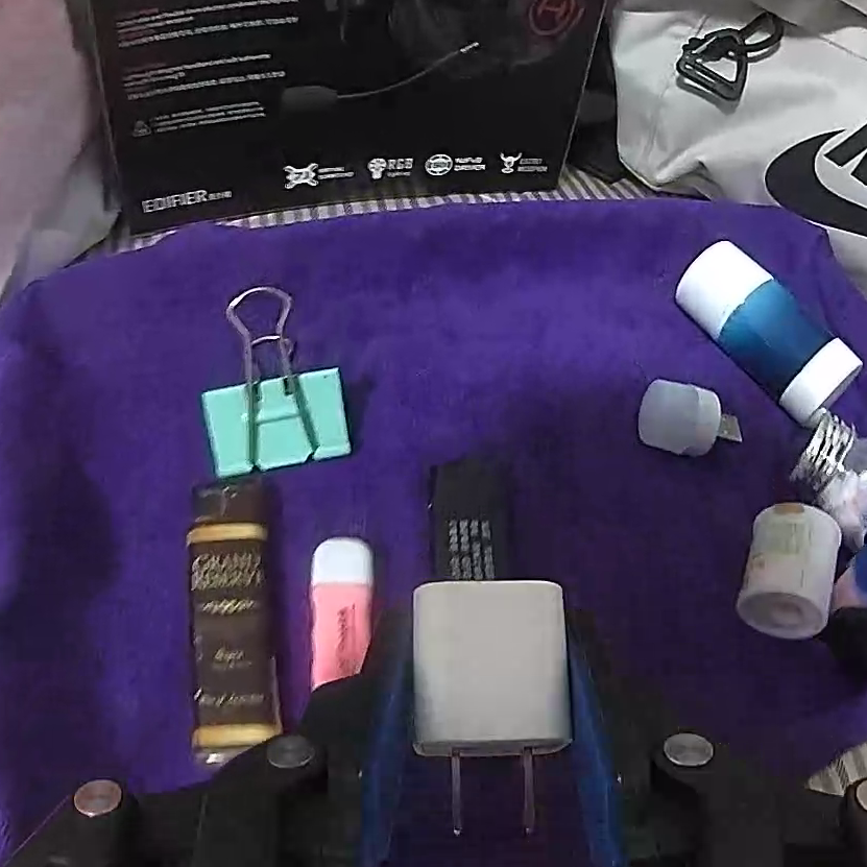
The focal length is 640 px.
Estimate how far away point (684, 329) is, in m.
0.249
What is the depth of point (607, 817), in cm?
7.2
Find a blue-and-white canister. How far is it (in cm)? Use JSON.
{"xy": [768, 327], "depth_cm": 21.7}
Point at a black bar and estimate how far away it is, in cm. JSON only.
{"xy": [471, 520], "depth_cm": 17.5}
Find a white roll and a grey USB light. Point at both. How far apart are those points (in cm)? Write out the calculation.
White roll: at (789, 572), depth ≈ 16.5 cm
Grey USB light: at (674, 417), depth ≈ 19.8 cm
Gap in the image plane ≈ 5.2 cm
Depth gap = 19.8 − 16.5 = 3.3 cm
Total distance = √(gap in the image plane² + depth gap²) = √(5.2² + 3.3²) = 6.2 cm
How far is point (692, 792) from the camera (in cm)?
6.9
